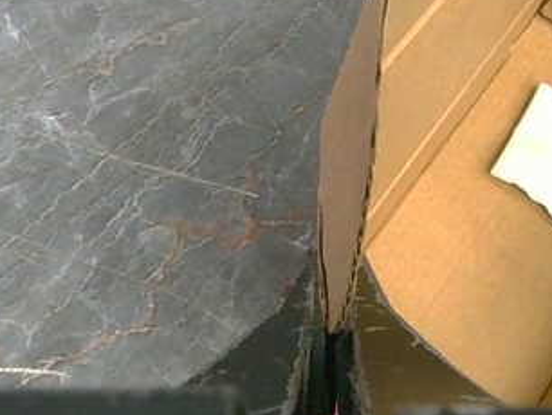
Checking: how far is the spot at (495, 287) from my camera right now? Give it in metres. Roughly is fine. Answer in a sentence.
The depth of the spot at (495, 287) is 0.26 meters.
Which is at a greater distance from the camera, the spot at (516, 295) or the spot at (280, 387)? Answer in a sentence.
Between the spot at (516, 295) and the spot at (280, 387), the object deeper in the scene is the spot at (516, 295).
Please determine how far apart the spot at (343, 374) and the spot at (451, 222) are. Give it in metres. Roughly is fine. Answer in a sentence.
The real-world distance between the spot at (343, 374) and the spot at (451, 222) is approximately 0.19 meters.
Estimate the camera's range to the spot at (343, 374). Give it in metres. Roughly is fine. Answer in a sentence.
From the lens, the spot at (343, 374) is about 0.09 meters away.
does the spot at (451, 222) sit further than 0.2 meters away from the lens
Yes
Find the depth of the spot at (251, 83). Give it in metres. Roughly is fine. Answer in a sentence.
Relative to the camera, the spot at (251, 83) sits at a depth of 0.28 meters.
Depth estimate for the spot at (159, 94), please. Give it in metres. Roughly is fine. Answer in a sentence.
The spot at (159, 94) lies at roughly 0.27 meters from the camera.
